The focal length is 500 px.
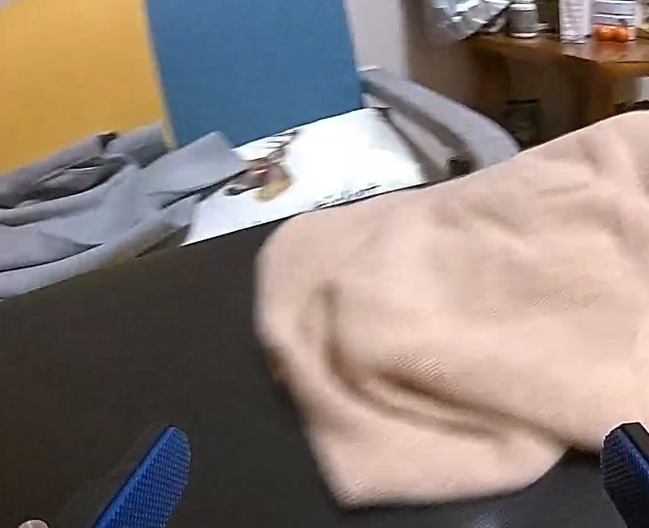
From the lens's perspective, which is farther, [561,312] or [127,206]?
[127,206]

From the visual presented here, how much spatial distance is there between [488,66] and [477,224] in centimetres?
110.1

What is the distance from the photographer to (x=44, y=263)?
0.665m

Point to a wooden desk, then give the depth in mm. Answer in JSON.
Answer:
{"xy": [606, 58], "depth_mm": 791}

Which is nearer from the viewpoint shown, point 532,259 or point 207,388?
point 532,259

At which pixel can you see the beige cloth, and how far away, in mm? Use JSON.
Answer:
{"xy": [557, 294], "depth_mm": 228}

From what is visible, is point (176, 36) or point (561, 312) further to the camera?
point (176, 36)

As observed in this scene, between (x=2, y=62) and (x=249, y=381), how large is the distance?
90.5cm

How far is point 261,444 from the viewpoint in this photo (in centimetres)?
24.4

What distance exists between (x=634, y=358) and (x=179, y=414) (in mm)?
246

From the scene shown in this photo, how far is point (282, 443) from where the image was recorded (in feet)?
0.795

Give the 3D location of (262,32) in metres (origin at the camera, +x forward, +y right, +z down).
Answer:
(0.866, -0.126, -0.432)

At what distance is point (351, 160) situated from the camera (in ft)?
2.438

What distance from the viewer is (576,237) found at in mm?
243

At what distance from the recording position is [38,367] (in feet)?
1.091

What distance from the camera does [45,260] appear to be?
664 millimetres

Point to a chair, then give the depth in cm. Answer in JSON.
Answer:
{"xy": [168, 50], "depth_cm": 83.7}

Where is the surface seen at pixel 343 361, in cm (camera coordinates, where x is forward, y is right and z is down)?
(23.7, 0.9, 4.7)

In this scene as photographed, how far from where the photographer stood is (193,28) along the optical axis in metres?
0.836

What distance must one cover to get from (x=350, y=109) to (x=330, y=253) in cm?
68.4
